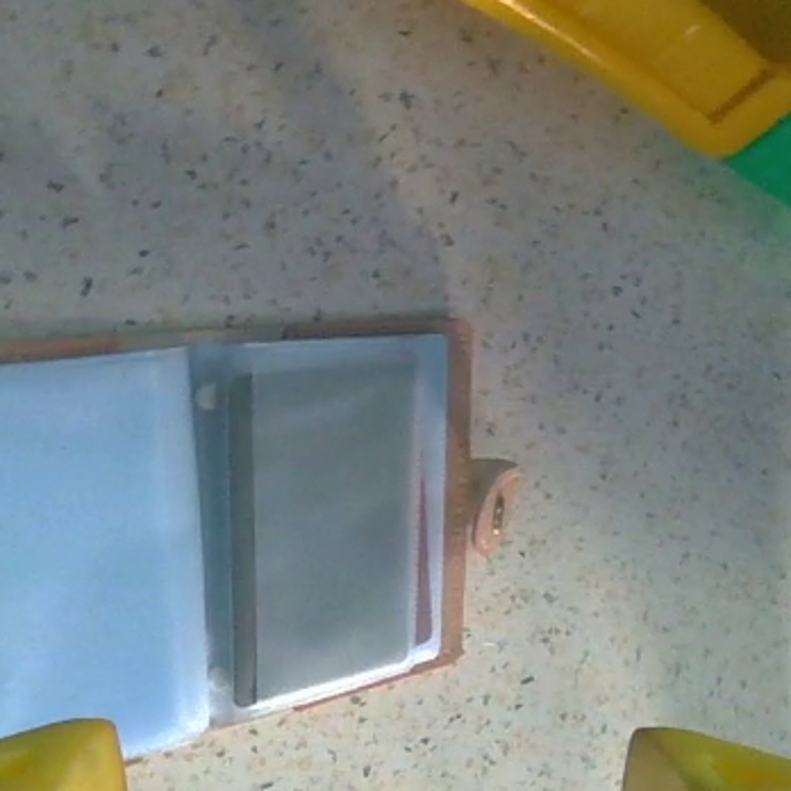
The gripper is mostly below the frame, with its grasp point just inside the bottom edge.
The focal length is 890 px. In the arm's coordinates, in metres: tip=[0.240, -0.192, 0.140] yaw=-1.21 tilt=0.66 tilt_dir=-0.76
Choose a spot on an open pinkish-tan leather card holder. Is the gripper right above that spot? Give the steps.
Open pinkish-tan leather card holder: at (42, 555)
Going straight down, the gripper lands at: (51, 511)
Gap right in the image ≈ -0.003 m
Gap up in the image ≈ -0.010 m
Image right, in the arm's axes = (cos(yaw), sin(yaw)) = (cos(-1.21), sin(-1.21)) = (0.353, -0.936)
Image up, in the arm's axes = (-sin(yaw), cos(yaw)) = (0.936, 0.353)
Move = gap right × image right + gap up × image up = -0.003 × (0.353, -0.936) + (-0.010) × (0.936, 0.353) = (-0.010, -0.001) m
Goal = tip + move = (0.240, -0.192) + (-0.010, -0.001) = (0.230, -0.193) m
Distance to move = √((-0.010)² + (-0.001)²) = 0.010 m
Lined up (within 0.02 m)? 0.010 < 0.02, so yes
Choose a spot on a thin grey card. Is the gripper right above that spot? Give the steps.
Thin grey card: at (326, 530)
Going straight down, the gripper lands at: (51, 511)
Gap right in the image ≈ 0.068 m
Gap up in the image ≈ -0.015 m
Image right, in the arm's axes = (cos(yaw), sin(yaw)) = (cos(-1.21), sin(-1.21)) = (0.353, -0.936)
Image up, in the arm's axes = (-sin(yaw), cos(yaw)) = (0.936, 0.353)
Move = gap right × image right + gap up × image up = 0.068 × (0.353, -0.936) + (-0.015) × (0.936, 0.353) = (0.010, -0.069) m
Goal = tip + move = (0.240, -0.192) + (0.010, -0.069) = (0.250, -0.261) m
Distance to move = √(0.010² + (-0.069)²) = 0.070 m
Lined up (within 0.02 m)? 0.070 ≥ 0.02, so no
